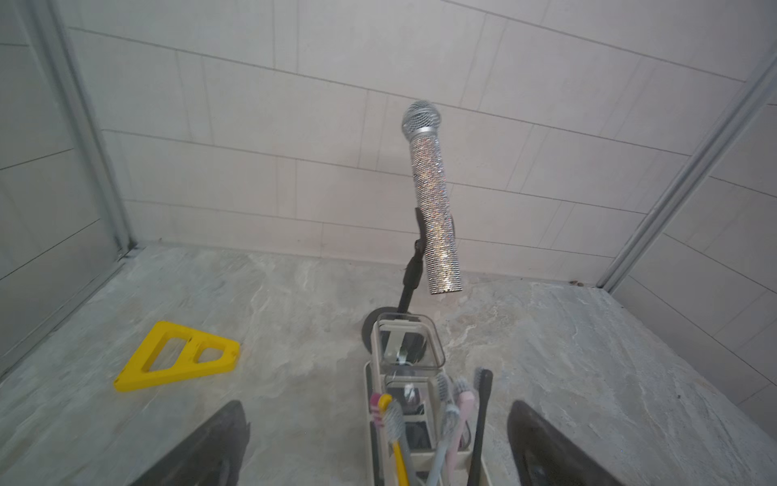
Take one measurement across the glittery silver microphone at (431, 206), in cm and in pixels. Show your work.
Real size ≈ 21.4 cm
Edge pixels: (418, 101), (443, 292)
Size in pixels = √((443 - 418)² + (292 - 101)²) = 193 px
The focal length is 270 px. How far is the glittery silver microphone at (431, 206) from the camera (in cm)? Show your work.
Depth = focal length × real size / size in pixels = 270 × 21.4 / 193 = 29.9 cm
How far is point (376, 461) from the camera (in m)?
0.303
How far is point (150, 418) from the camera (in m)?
0.303
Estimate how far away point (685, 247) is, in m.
0.596
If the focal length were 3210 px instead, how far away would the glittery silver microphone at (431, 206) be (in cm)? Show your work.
Depth = focal length × real size / size in pixels = 3210 × 21.4 / 193 = 355.9 cm
